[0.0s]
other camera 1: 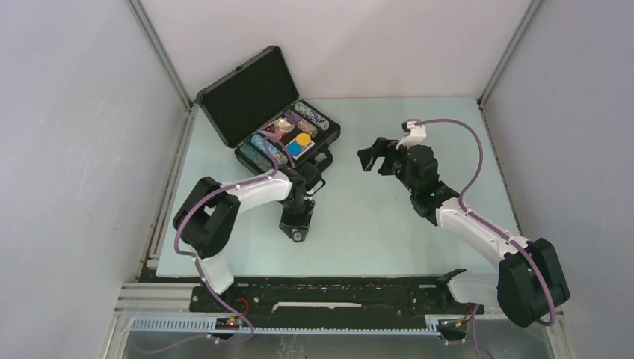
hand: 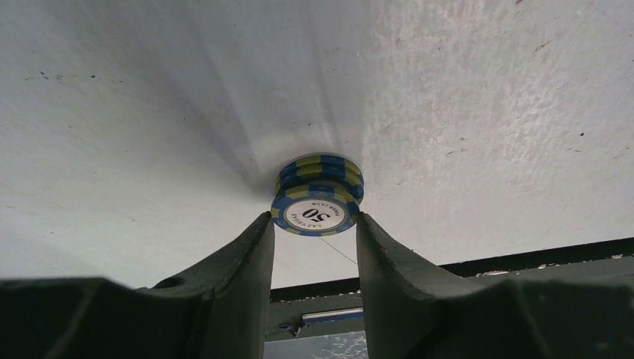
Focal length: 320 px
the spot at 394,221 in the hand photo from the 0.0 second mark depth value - 0.179 m
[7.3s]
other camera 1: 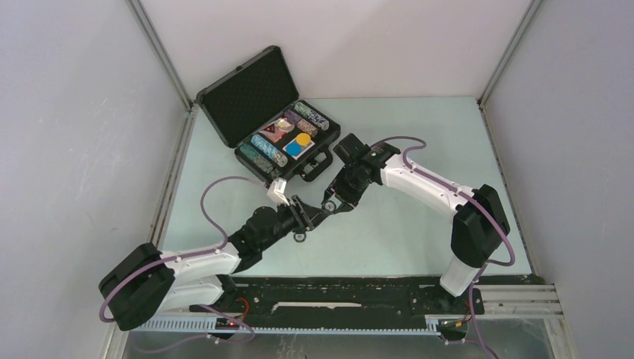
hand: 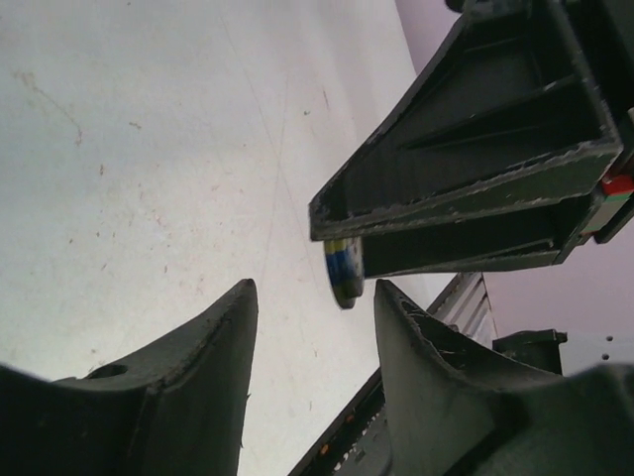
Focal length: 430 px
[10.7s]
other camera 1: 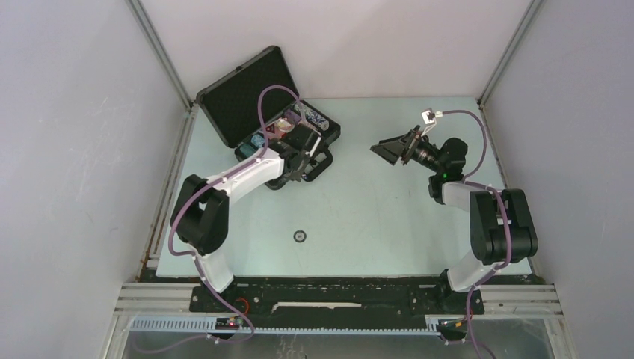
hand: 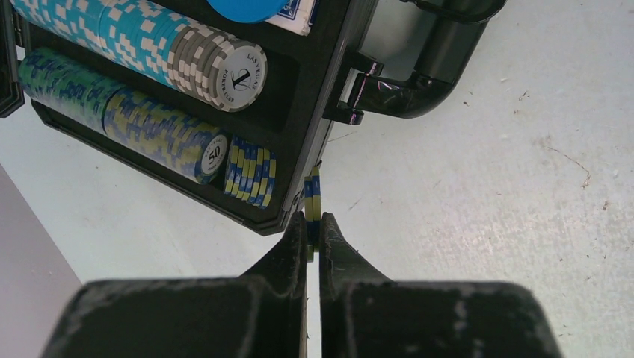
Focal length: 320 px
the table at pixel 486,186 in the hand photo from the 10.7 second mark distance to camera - 0.202 m
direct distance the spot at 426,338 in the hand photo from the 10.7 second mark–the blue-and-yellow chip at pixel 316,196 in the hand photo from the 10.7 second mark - 0.107 m
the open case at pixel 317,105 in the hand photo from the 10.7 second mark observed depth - 0.162 m
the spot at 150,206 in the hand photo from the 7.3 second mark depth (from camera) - 0.243 m
